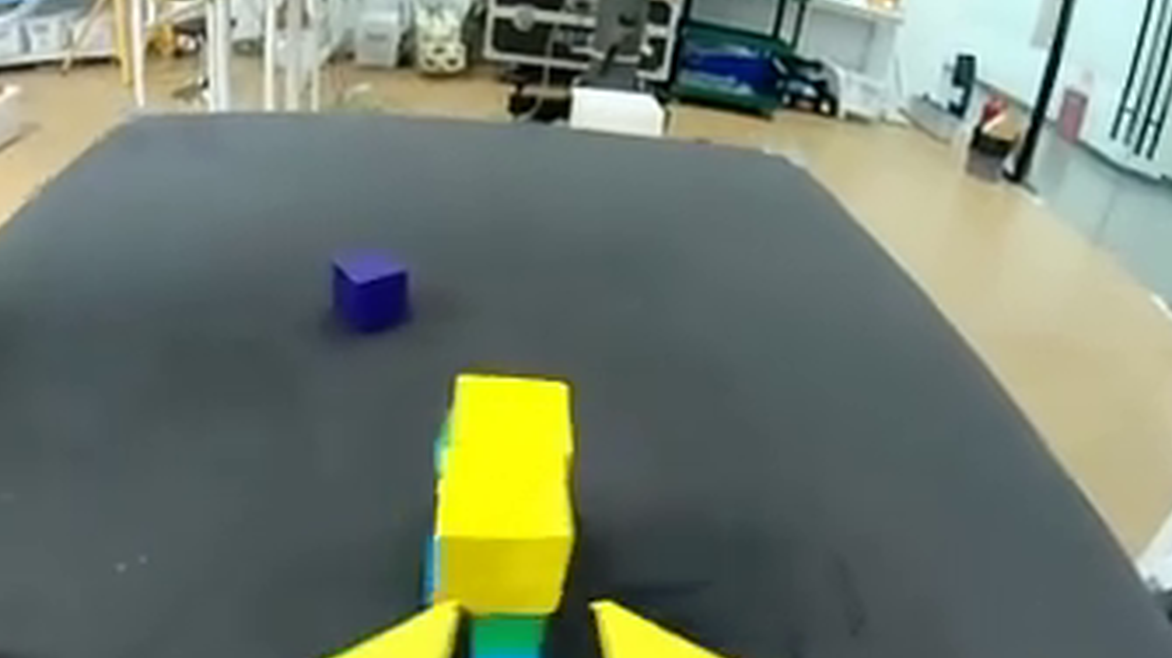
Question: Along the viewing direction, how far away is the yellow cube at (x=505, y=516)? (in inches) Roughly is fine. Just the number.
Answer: 7

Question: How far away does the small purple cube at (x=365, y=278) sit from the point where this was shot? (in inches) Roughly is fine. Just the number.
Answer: 14

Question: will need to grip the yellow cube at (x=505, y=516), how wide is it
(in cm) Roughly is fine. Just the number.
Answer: 3

